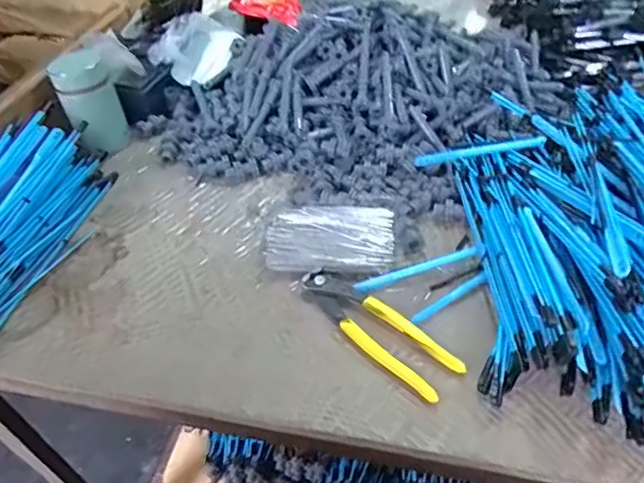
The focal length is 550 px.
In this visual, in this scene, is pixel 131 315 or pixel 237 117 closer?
pixel 131 315

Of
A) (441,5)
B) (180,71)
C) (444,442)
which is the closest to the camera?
(444,442)

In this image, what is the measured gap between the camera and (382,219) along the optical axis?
566 millimetres

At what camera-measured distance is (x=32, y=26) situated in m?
2.02

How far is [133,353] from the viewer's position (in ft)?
1.60

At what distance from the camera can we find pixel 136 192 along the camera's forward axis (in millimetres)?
653

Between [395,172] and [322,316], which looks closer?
[322,316]

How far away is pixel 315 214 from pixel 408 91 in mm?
199

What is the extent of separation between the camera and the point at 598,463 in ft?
1.28

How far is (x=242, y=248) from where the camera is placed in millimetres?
572

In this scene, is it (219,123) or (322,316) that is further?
(219,123)

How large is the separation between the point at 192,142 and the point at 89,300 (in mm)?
236

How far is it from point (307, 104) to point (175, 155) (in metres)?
0.17

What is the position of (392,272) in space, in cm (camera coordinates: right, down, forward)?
(6.8, 3.0, 52.7)

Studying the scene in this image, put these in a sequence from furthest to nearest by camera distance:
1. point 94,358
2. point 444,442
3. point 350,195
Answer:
point 350,195 > point 94,358 > point 444,442

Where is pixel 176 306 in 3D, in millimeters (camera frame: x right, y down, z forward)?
(-137, 61, 525)

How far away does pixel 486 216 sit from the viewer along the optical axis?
0.53 meters

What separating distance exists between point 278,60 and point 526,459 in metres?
0.53

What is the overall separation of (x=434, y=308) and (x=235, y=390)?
19.2 cm

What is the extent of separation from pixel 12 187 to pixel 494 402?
48.7 cm

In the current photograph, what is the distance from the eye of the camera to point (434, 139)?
632mm

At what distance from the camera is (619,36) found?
66.6 cm

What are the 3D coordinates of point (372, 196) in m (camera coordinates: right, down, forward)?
(0.054, -0.049, 0.588)
